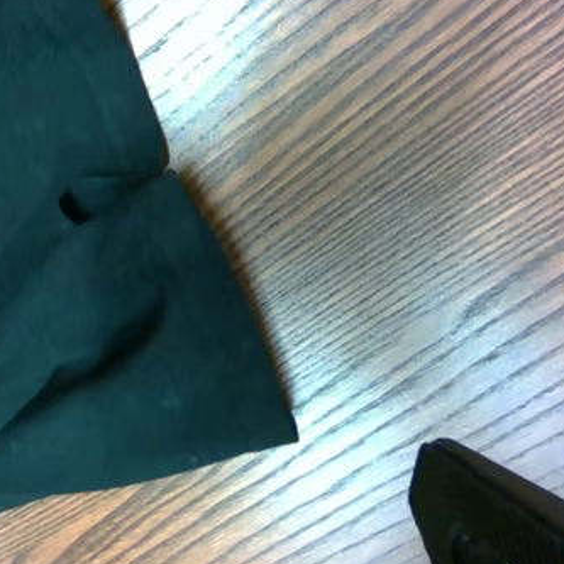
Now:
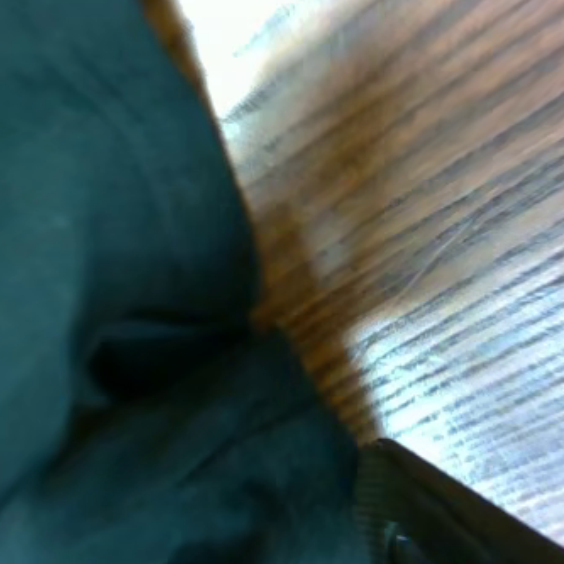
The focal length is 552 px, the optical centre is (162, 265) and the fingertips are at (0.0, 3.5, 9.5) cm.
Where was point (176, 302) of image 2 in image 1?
[109, 169]
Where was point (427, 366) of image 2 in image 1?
[266, 210]
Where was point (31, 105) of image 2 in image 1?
[25, 45]
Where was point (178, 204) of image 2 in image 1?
[113, 109]
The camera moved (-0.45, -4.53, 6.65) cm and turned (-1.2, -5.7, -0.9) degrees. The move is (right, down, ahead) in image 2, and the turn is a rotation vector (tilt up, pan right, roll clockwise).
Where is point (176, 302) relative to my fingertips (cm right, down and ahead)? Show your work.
Match in image 1: (109, 169)
Lens distortion: small
Corrected for the turn = (109, 169) rotated by (1.2, 5.7, 0.9) degrees = (166, 157)
Parallax in y = 157 - 302 = -145 px
Pixels from centre = 157 - 265 = -108 px
Depth = (focal length * move down - pixels from centre * move ahead) / parallax = (552 * (-4.53) - (-108) * 6.65) / (-145) = (-2500.56 - (-718.2)) / (-145) = -1782.36 / (-145) = 12.3 cm
Right of the camera = (x - centre x) * depth / focal length = (176 - 162) * 12.3 / 552 = 0.3 cm
Down from the camera = (y - centre y) * depth / focal length = (302 - 265) * 12.3 / 552 = 0.8 cm
From the fingertips = (right, down, depth) - fingertips = (0.3, 0.8, 12.3) - (0.0, 3.5, 9.5) = (0.3, -2.7, 2.8) cm
Between the fingers? no
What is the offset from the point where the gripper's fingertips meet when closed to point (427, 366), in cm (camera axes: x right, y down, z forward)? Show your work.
Match in image 1: (266, 210)
Lens distortion: small
Corrected for the turn = (266, 210) rotated by (1.2, 5.7, 0.9) degrees = (325, 199)
Parallax in y = 199 - 366 = -167 px
Pixels from centre = 199 - 265 = -66 px
Depth = (focal length * move down - pixels from centre * move ahead) / parallax = (552 * (-4.53) - (-66) * 6.65) / (-167) = (-2500.56 - (-438.9)) / (-167) = -2061.66 / (-167) = 12.3 cm
Right of the camera = (x - centre x) * depth / focal length = (427 - 162) * 12.3 / 552 = 5.9 cm
Down from the camera = (y - centre y) * depth / focal length = (366 - 265) * 12.3 / 552 = 2.3 cm
From the fingertips = (right, down, depth) - fingertips = (5.9, 2.3, 12.3) - (0.0, 3.5, 9.5) = (5.9, -1.2, 2.8) cm
Between the fingers? no
